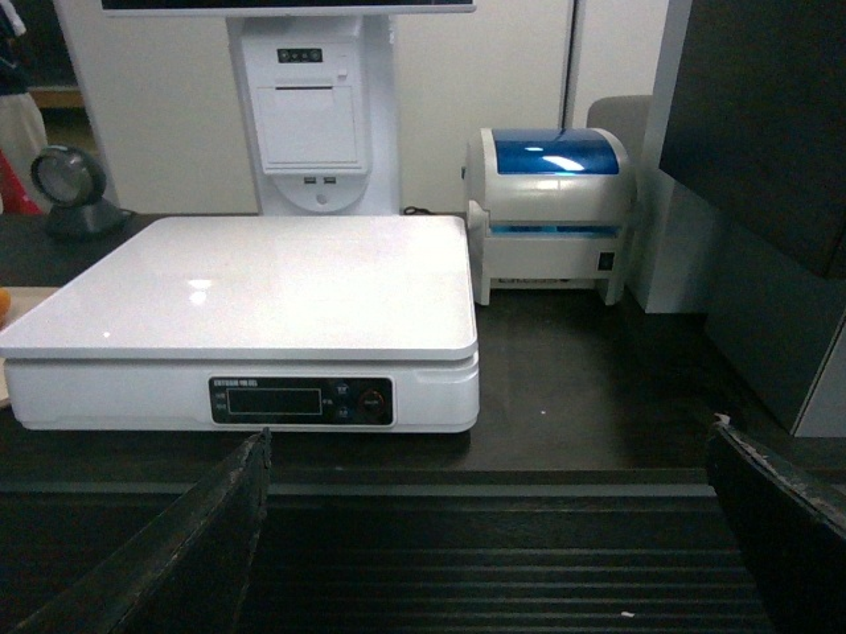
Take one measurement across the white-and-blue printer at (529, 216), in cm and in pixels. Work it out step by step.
Physical size ≈ 16.8 cm
Endpoints: (468, 216), (628, 216)
Size in pixels = 628 - 468 = 160 px
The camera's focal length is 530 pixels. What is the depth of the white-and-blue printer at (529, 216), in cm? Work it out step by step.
Distance = focal length * physical size / size in pixels = 530 * 16.8 / 160 = 55.6 cm
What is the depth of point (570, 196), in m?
0.550
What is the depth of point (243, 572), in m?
0.089
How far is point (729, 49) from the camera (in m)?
0.389
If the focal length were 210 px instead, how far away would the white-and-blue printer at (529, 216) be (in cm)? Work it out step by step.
Distance = focal length * physical size / size in pixels = 210 * 16.8 / 160 = 22.1 cm
